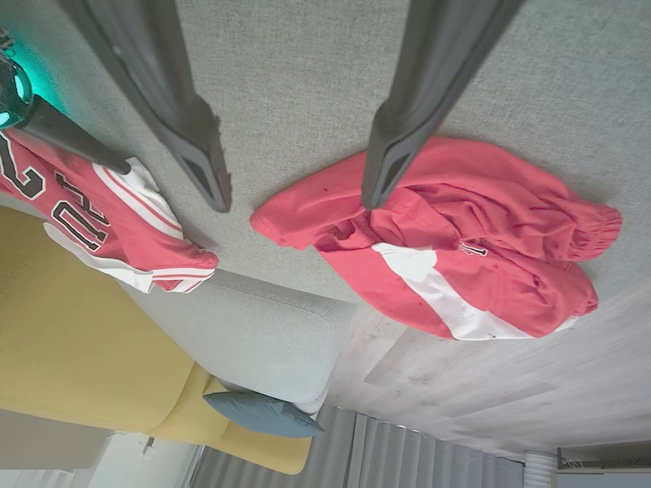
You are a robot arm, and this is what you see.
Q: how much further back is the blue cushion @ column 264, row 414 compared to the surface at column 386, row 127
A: Close to 58.5 inches.
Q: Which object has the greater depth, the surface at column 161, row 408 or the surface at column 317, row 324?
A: It would be the surface at column 161, row 408.
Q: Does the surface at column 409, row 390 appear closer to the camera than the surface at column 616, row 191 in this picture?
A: No
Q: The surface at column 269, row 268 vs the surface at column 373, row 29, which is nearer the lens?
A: Should be the surface at column 373, row 29.
